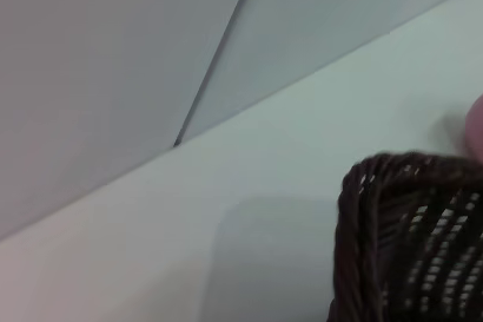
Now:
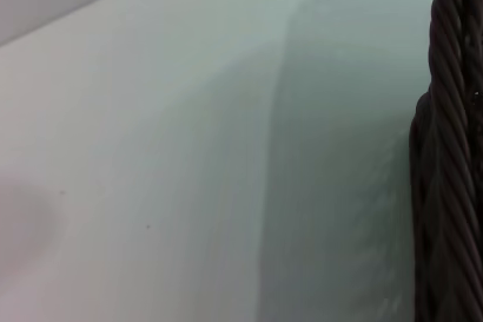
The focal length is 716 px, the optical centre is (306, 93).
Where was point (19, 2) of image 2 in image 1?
out of view
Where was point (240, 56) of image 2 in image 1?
[172, 264]
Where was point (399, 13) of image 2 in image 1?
[315, 217]
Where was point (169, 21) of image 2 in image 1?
[108, 235]
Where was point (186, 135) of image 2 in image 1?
out of view
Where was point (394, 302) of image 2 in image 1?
out of view
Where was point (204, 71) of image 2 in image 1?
[139, 281]
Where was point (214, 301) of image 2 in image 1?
out of view
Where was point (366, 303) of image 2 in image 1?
out of view
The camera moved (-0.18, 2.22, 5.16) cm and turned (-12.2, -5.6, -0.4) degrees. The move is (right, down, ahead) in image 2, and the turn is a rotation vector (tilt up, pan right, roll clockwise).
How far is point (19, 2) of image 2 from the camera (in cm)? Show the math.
Match in image 1: out of view, so can't triangulate
Depth ~ 25.8 cm
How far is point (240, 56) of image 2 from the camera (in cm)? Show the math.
Match in image 1: (172, 264)
Lens distortion: small
Corrected for the turn = (172, 264) rotated by (12.2, 5.6, 0.4) degrees = (246, 106)
Disparity in y = 106 - 56 = 50 px
Pixels from centre = 106 - 93 = 13 px
Depth = (focal length * move down - pixels from centre * move ahead) / disparity = (716 * 2.22 - 13 * 5.16) / 50 = (1589.52 - 67.08) / 50 = 1522.44 / 50 = 30.4 cm
